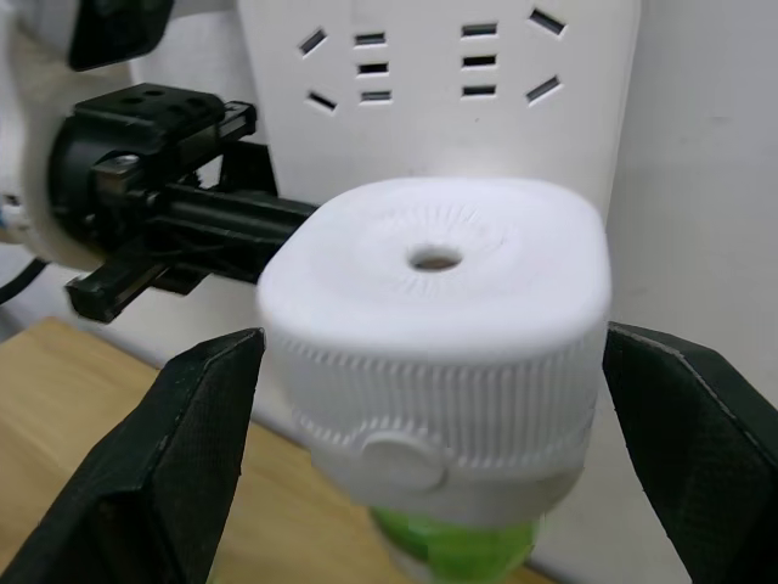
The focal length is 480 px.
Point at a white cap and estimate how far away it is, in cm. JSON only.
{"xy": [433, 309], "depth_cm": 7.3}
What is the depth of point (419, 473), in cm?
7.9
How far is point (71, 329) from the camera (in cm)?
49.4
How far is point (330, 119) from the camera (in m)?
0.124
